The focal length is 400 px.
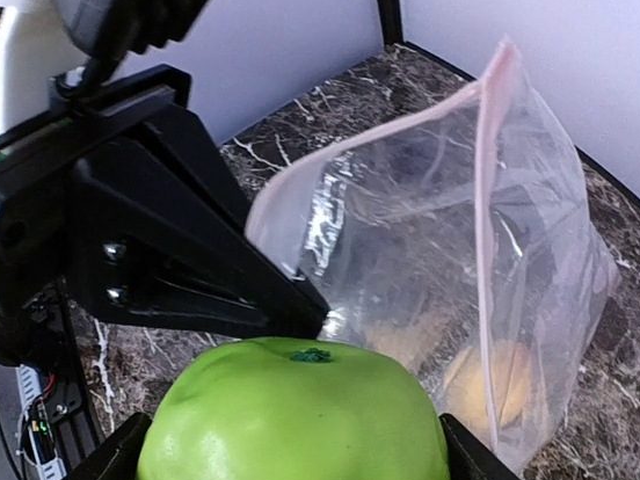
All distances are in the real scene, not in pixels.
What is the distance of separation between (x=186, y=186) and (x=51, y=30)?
0.189 ft

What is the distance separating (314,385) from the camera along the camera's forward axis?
0.071 meters

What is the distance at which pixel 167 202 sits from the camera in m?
0.094

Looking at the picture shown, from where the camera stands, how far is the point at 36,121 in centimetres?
8.8

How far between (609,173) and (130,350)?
0.674m

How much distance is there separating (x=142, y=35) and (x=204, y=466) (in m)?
0.089

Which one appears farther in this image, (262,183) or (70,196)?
(262,183)

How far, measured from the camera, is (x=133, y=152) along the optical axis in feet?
0.309

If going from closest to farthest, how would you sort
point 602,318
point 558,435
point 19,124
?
point 19,124 < point 558,435 < point 602,318

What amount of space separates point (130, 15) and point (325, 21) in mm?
626

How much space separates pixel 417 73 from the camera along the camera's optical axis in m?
0.597

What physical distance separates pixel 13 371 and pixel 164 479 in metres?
0.599

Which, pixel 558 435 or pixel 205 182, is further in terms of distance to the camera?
pixel 558 435

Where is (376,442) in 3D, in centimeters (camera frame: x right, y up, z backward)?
(1.0, -3.6, -6.4)

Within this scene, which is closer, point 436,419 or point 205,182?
point 436,419

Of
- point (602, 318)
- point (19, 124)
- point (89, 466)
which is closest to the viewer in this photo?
point (89, 466)

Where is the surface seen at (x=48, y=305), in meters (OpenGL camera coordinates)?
(-0.404, -0.099, -0.490)

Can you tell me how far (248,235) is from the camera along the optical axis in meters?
0.104

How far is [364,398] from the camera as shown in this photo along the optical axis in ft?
0.231

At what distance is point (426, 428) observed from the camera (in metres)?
0.074

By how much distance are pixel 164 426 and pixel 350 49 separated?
717 mm

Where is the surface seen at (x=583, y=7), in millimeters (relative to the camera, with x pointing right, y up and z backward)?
(317, 270, -342)

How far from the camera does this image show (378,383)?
0.076 metres
